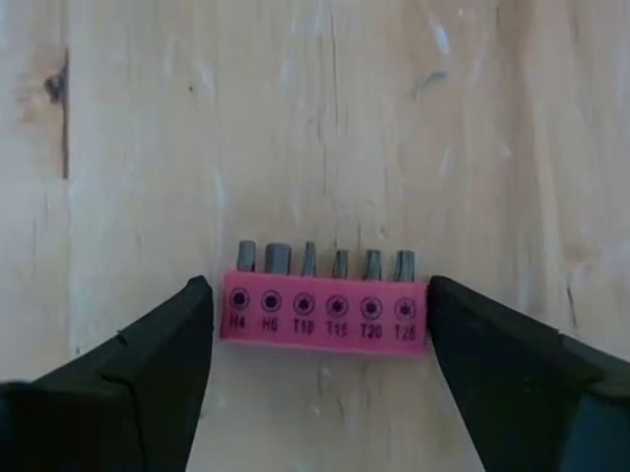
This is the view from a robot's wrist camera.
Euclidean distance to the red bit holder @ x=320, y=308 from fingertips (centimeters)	0.7
